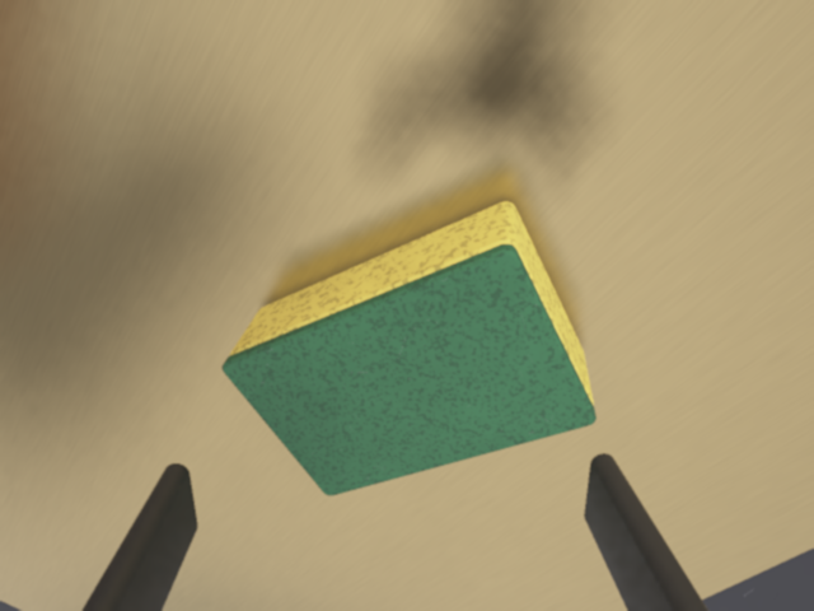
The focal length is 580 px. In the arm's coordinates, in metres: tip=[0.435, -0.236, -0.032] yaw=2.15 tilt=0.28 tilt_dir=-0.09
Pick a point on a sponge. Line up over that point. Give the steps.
Sponge: at (417, 358)
Where the gripper would land: (426, 324)
Error right in the picture ≈ -0.003 m
Error up in the picture ≈ -0.014 m
Picture right, in the arm's axes = (cos(yaw), sin(yaw)) = (cos(2.15), sin(2.15)) = (-0.547, 0.837)
Picture up, in the arm's axes = (-sin(yaw), cos(yaw)) = (-0.837, -0.547)
Move = error right * picture right + error up * picture up = -0.003 * (-0.547, 0.837) + (-0.014) * (-0.837, -0.547) = (0.013, 0.005) m
Target = tip + move = (0.435, -0.236) + (0.013, 0.005) = (0.448, -0.231) m
Distance to move = sqrt(0.013^2 + 0.005^2) = 0.014 m
Already lined up (within 0.02 m)? 0.014 < 0.02, so yes
